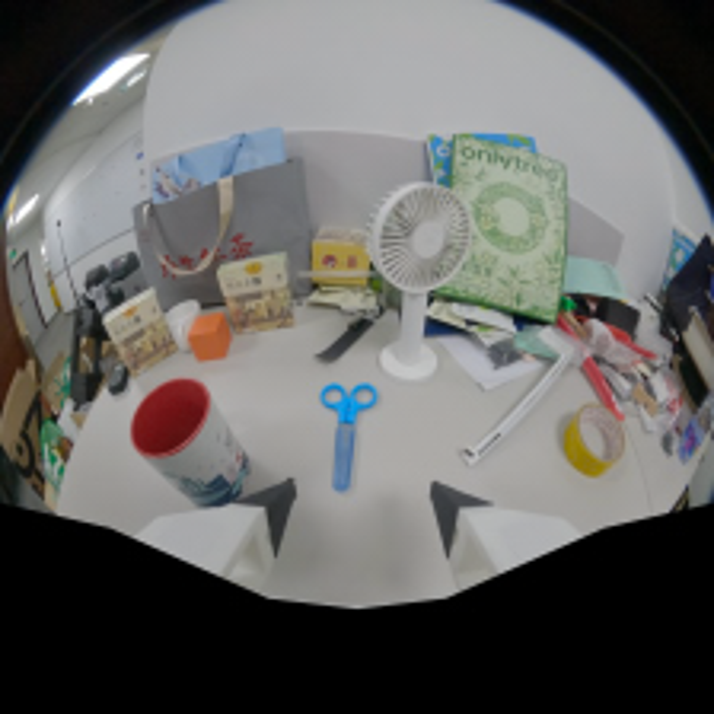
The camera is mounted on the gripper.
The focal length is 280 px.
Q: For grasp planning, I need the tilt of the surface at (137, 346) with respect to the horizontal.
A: around 88°
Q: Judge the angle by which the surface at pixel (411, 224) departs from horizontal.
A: around 89°
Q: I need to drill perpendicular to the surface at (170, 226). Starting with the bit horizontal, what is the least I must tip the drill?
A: around 9°
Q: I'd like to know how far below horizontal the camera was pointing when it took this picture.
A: around 40°
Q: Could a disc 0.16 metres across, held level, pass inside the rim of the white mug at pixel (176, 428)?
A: no
